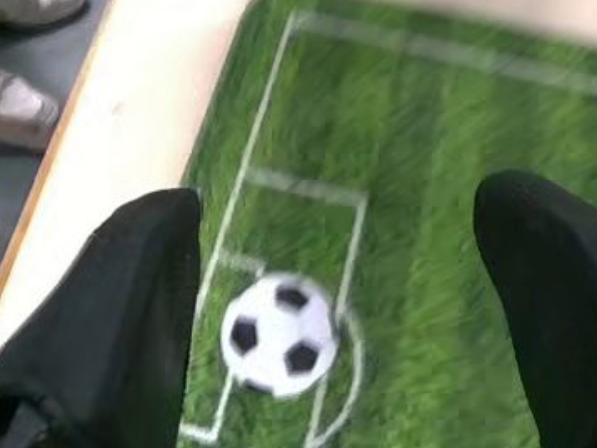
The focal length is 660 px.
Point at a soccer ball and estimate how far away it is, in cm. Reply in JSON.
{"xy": [277, 333], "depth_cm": 13.9}
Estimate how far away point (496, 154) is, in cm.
15.8
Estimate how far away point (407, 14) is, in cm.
17.6
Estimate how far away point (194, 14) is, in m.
0.177
